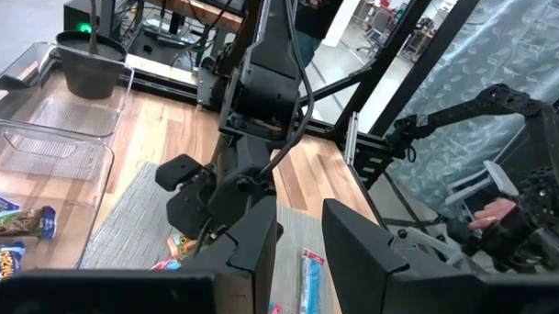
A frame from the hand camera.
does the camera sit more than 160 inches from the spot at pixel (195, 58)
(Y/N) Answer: N
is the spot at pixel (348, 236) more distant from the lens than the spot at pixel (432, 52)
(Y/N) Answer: N
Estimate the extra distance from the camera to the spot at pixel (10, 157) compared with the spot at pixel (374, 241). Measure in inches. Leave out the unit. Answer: 13
